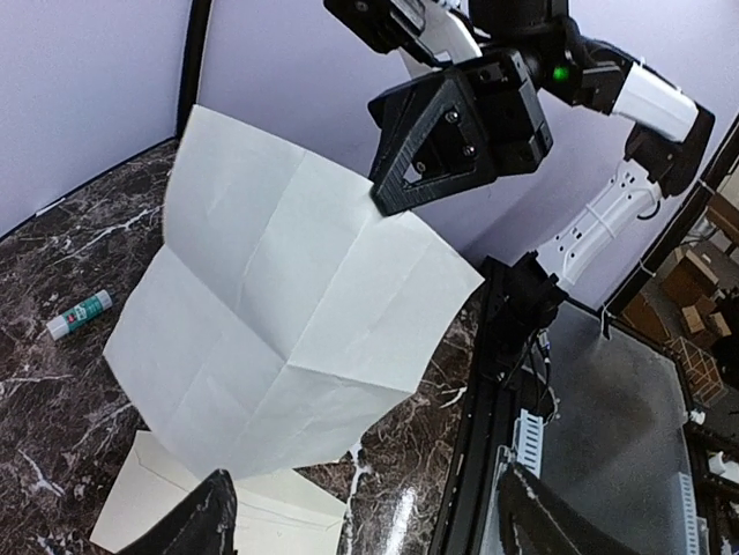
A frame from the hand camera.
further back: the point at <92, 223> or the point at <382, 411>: point at <92, 223>
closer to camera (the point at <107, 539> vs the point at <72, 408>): point at <107, 539>
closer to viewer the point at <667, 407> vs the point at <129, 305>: point at <129, 305>
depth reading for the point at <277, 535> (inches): 12.1
